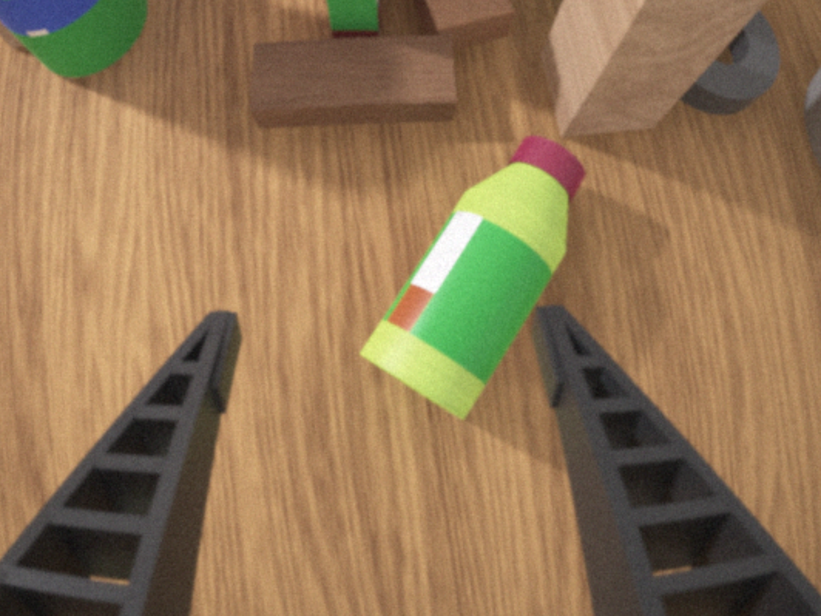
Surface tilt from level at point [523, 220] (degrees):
4
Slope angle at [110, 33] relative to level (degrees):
90
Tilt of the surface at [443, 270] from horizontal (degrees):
35
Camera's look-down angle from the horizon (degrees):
83
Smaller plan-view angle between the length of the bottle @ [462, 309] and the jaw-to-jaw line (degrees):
56
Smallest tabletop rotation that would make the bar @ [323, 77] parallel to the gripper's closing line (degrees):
1
